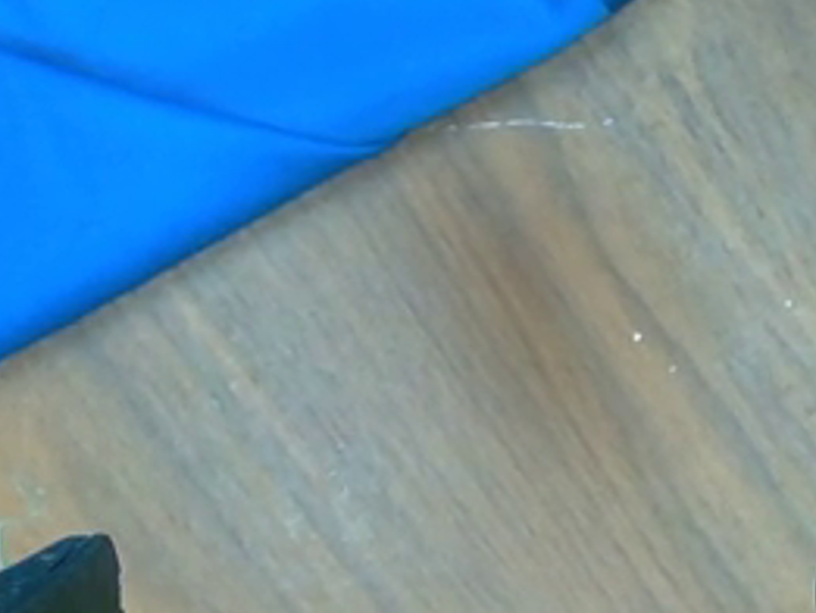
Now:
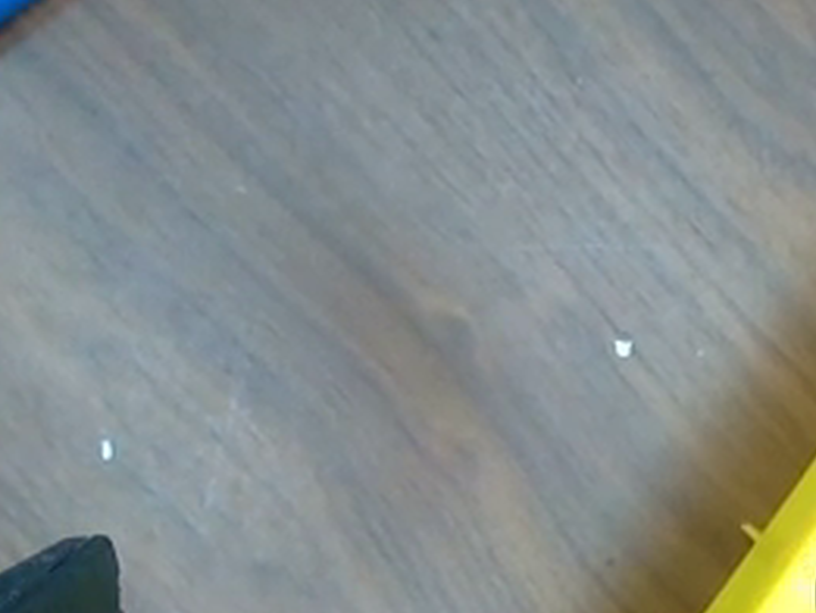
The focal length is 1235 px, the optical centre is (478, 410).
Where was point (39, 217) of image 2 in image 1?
[89, 518]
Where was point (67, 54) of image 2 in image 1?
[137, 371]
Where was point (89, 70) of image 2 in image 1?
[156, 389]
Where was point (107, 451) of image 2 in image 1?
out of view
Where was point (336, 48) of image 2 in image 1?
[400, 404]
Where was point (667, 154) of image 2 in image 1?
[722, 557]
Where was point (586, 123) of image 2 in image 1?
[643, 514]
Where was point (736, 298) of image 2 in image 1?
out of view
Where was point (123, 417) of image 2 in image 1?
out of view
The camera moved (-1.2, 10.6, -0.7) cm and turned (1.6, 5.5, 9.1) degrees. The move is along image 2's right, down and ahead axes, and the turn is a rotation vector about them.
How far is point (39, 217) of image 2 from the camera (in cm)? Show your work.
In image 1: (89, 518)
Lens distortion: small
Without the rotation = (89, 518) rotated by (-1.6, -5.5, -9.1) degrees = (-21, 629)
Disparity in y = 629 - 217 = 412 px
Pixels from centre = 629 - 410 = 219 px
Depth = (focal length * move down - pixels from centre * move ahead) / disparity = (1235 * 10.6 - 219 * (-0.7)) / 412 = (13091 - (-153.3)) / 412 = 13244.3 / 412 = 32.1 cm
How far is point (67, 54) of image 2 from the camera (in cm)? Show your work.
In image 1: (137, 371)
Lens distortion: small
Without the rotation = (137, 371) rotated by (-1.6, -5.5, -9.1) degrees = (7, 470)
Disparity in y = 470 - 54 = 416 px
Pixels from centre = 470 - 410 = 60 px
Depth = (focal length * move down - pixels from centre * move ahead) / disparity = (1235 * 10.6 - 60 * (-0.7)) / 416 = (13091 - (-42)) / 416 = 13133 / 416 = 31.6 cm
